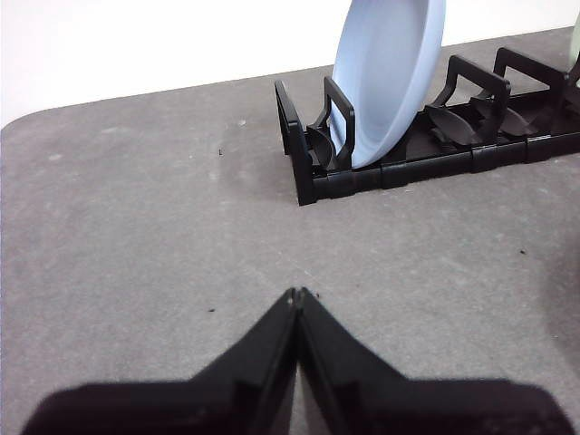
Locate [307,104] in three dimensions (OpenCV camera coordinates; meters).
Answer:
(0.015, -0.160, 0.582)

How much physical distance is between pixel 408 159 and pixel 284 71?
0.428 metres

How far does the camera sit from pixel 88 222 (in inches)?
15.24

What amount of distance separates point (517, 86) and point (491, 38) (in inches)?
10.57

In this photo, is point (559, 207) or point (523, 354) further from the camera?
point (559, 207)

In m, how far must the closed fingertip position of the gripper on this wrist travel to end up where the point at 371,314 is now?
0.148

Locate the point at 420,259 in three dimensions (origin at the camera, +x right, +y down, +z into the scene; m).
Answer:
(0.089, 0.030, 0.295)

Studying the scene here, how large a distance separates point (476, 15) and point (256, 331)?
797mm

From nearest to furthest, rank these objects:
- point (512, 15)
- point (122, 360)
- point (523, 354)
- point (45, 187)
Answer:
point (523, 354) → point (122, 360) → point (45, 187) → point (512, 15)

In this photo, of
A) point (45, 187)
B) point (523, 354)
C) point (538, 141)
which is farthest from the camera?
point (45, 187)

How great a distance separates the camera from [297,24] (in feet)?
2.263

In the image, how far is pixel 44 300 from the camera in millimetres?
306

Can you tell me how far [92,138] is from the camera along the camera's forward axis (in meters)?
0.563

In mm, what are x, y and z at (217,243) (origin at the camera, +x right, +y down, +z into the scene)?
(-66, 21, 339)

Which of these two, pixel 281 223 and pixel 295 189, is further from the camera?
pixel 295 189

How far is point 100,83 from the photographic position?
2.266 ft

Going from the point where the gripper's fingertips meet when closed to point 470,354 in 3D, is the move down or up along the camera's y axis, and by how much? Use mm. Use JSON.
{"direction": "down", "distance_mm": 46}

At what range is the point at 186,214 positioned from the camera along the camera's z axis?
38.0 centimetres

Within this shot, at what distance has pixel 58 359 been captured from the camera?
0.260 metres

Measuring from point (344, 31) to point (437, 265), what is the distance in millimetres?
283

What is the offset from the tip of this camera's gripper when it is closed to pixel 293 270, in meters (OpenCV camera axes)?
(-0.004, 0.009, 0.178)

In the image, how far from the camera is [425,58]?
280mm

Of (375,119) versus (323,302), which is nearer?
(323,302)

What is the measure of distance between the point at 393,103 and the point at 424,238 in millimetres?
127

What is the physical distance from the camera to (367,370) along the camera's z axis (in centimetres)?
8.1

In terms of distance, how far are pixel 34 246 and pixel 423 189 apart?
348mm

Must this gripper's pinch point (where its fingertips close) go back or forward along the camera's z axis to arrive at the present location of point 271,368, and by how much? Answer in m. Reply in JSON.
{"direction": "back", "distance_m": 0.041}
